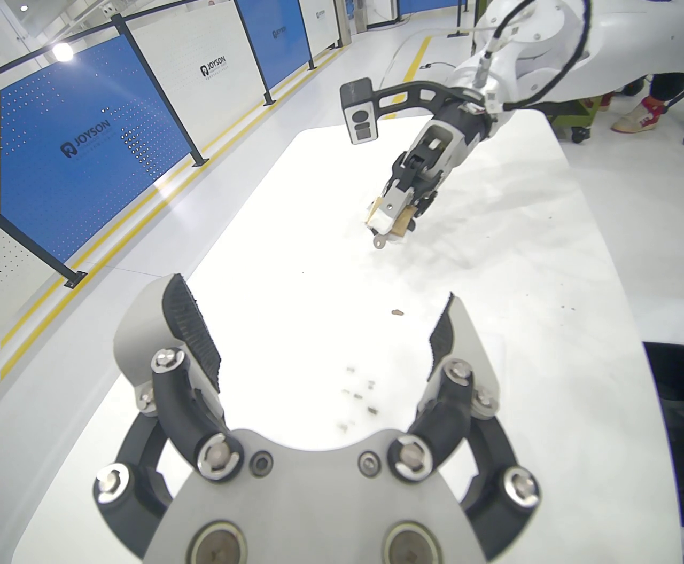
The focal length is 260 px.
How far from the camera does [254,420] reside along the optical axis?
0.267m

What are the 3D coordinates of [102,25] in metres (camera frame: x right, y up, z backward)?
(-1.482, 1.736, -1.465)

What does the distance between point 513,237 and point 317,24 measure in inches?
195.06

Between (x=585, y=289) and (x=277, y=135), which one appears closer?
(x=585, y=289)

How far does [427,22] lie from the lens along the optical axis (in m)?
3.817

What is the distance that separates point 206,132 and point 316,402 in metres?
2.890

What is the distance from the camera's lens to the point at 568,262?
0.965ft

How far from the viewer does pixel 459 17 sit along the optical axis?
331.7 centimetres

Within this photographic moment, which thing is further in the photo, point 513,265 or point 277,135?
point 277,135

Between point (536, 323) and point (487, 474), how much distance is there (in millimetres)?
268

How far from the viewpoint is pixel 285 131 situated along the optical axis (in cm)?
243.9

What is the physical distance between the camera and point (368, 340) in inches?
11.56

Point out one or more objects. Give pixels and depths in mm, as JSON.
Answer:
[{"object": "key", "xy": [380, 243], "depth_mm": 281}, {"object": "lock", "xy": [403, 223], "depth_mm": 263}]

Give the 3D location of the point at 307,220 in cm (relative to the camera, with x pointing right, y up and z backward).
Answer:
(-2.9, 11.5, -46.1)

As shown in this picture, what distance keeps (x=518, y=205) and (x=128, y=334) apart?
0.477m

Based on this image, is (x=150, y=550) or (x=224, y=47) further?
(x=224, y=47)

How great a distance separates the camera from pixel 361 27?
13.994 feet

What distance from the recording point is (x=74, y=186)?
1.566 m
